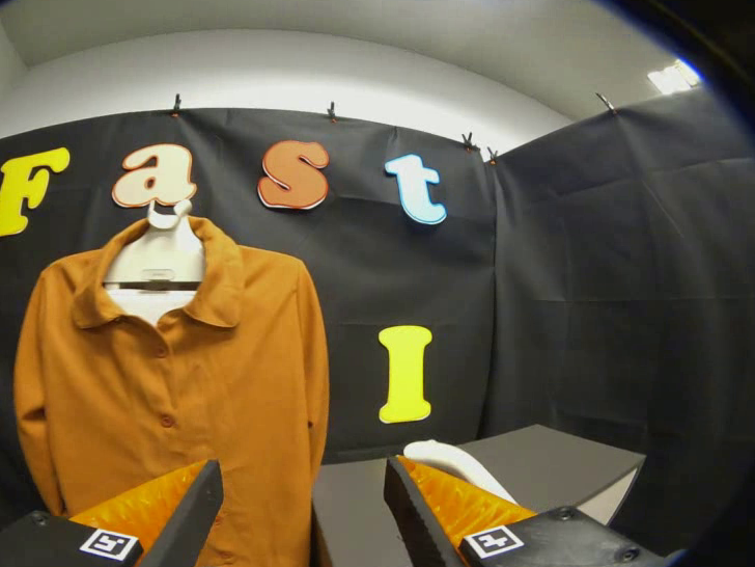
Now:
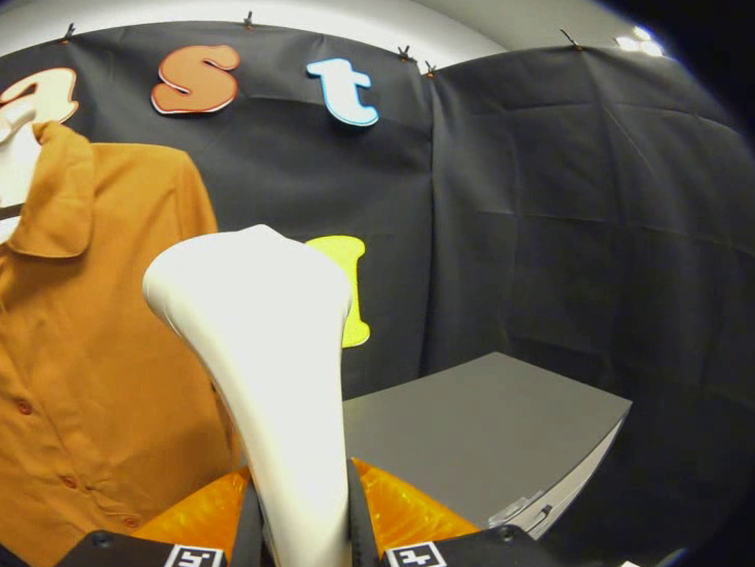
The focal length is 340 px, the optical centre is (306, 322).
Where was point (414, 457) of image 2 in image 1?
hidden
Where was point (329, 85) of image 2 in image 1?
[403, 184]
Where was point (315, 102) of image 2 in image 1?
[392, 202]
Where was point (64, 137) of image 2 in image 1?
[220, 238]
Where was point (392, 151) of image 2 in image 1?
[459, 245]
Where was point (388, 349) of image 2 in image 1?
[446, 428]
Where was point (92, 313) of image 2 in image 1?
[235, 365]
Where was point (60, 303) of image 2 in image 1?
[213, 356]
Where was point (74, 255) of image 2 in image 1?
[230, 326]
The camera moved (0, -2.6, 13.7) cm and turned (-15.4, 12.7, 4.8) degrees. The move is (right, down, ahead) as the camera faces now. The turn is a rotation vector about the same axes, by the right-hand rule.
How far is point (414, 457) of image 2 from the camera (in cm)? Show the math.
In image 1: hidden, so can't triangulate
Depth ≈ 34.0 cm
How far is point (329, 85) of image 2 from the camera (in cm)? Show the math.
In image 1: (403, 184)
Lens distortion: too large to triangulate
Depth ≈ 67.5 cm
